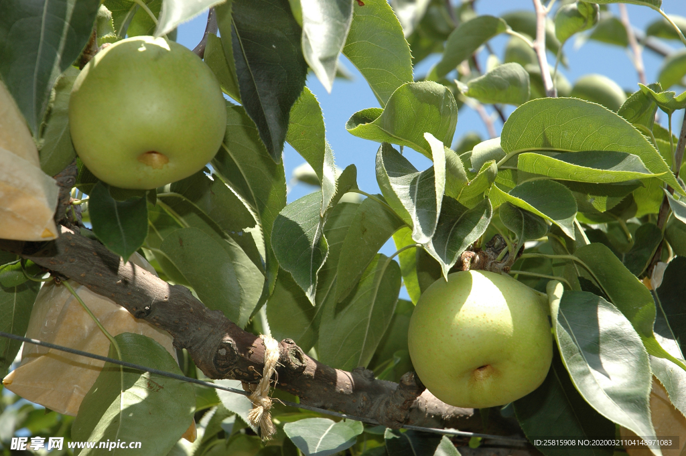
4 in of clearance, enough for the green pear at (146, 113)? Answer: Yes
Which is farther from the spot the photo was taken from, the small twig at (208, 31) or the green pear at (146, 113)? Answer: The small twig, by depth.
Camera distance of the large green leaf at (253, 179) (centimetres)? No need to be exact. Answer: 41 cm.
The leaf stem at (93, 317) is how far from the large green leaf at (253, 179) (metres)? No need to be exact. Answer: Straight line: 0.11 m.
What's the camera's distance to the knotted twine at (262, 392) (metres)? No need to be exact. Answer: It's 0.40 m away.
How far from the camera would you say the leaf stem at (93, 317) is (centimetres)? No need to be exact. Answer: Estimated at 41 cm.
